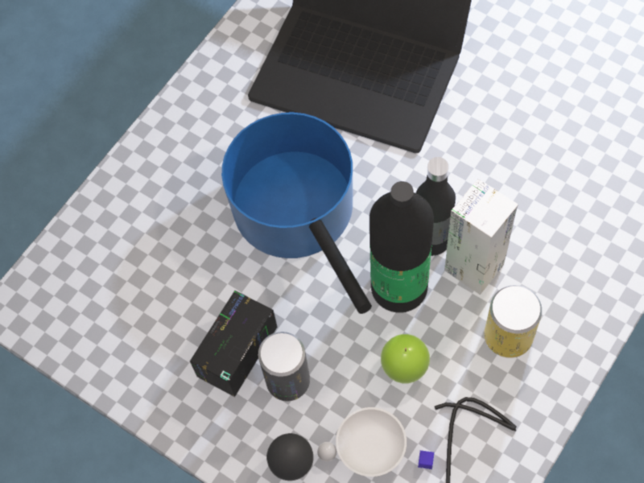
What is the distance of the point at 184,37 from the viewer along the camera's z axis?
270.1cm

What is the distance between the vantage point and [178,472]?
224.4cm

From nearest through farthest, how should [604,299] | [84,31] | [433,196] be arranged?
1. [433,196]
2. [604,299]
3. [84,31]

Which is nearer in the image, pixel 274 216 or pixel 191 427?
pixel 191 427

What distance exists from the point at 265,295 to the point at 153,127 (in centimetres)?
36.5

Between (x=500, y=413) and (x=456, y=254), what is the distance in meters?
0.240

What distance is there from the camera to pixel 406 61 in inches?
74.99

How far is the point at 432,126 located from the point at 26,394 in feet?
3.450

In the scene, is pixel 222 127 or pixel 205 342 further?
pixel 222 127

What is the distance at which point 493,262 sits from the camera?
166.3cm

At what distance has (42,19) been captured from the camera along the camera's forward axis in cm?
274.5

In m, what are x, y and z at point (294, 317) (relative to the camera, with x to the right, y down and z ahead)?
(-0.042, 0.116, 1.727)

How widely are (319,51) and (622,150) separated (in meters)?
0.530

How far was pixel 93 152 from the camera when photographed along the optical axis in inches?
101.37

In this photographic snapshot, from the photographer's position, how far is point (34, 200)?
252.8 centimetres

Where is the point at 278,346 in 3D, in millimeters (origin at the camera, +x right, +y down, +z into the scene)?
(-61, 147, 1578)

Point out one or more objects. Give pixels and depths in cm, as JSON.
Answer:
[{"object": "bowl", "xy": [371, 441], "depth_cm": 163.3}, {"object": "box", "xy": [479, 236], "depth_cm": 156.7}]

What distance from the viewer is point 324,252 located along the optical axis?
1.641m
